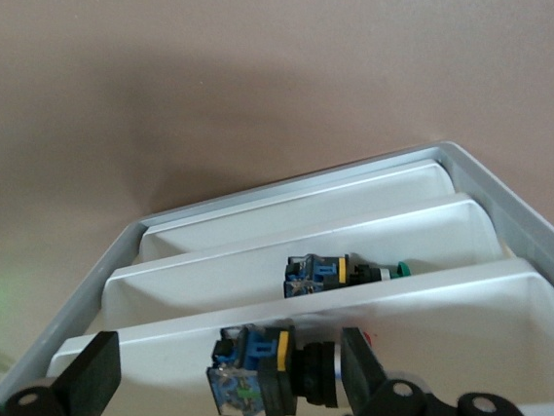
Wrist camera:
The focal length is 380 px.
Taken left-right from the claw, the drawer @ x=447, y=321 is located 0.10 m right.
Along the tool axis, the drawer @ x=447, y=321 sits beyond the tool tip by 0.01 m.
